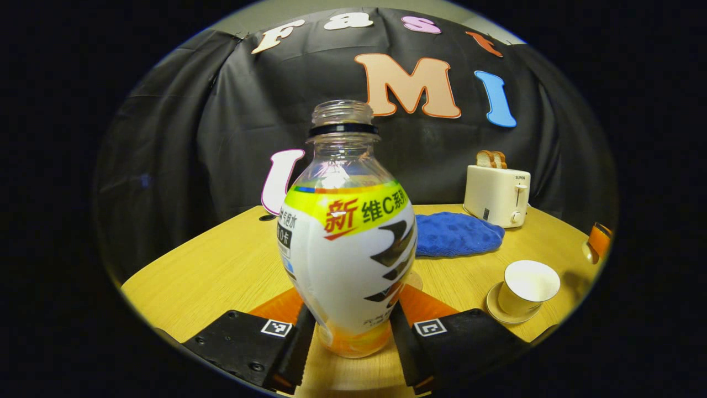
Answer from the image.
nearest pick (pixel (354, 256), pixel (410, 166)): pixel (354, 256)
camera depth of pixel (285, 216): 72 mm
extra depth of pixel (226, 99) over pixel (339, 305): 396 mm
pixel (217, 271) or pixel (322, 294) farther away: pixel (217, 271)
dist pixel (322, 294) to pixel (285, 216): 43 mm
